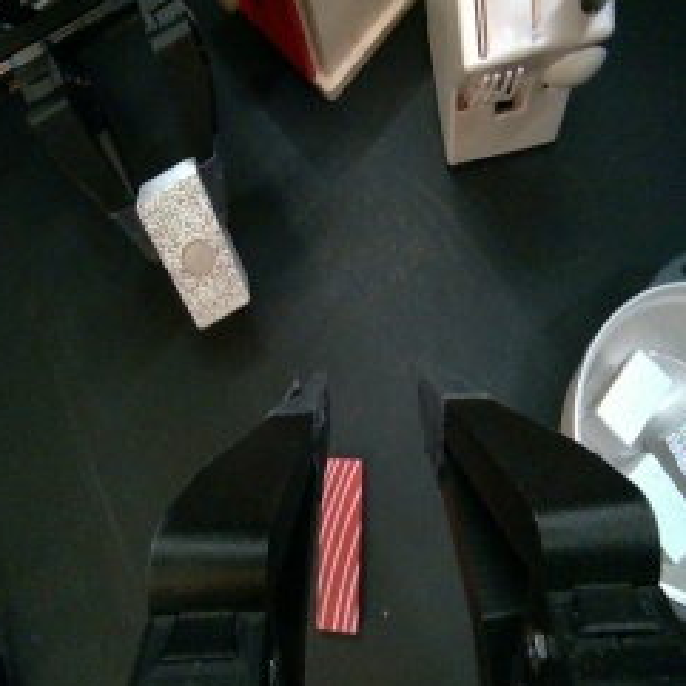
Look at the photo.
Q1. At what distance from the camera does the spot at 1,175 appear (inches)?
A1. The camera is 16.2 in from the spot at 1,175.

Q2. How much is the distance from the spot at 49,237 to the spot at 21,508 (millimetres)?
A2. They're about 167 mm apart.

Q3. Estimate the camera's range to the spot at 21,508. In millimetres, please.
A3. Looks like 326 mm.

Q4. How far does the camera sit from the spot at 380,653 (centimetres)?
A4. Approximately 26.4 cm.

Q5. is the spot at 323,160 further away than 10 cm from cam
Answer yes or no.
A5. yes

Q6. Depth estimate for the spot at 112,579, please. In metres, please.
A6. Close to 0.299 m.

